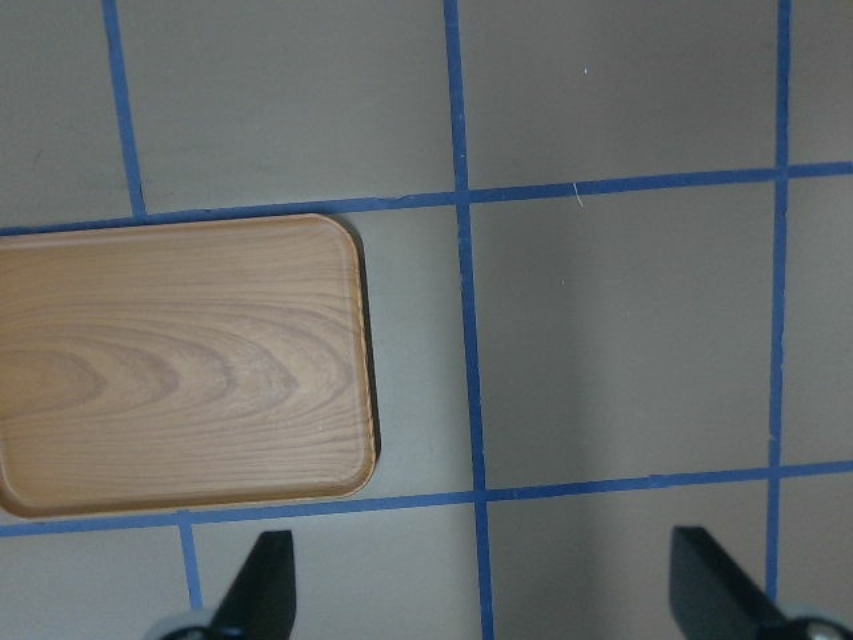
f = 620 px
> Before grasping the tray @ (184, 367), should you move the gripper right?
No
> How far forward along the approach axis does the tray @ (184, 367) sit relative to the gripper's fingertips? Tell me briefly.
322 millimetres from the fingertips.
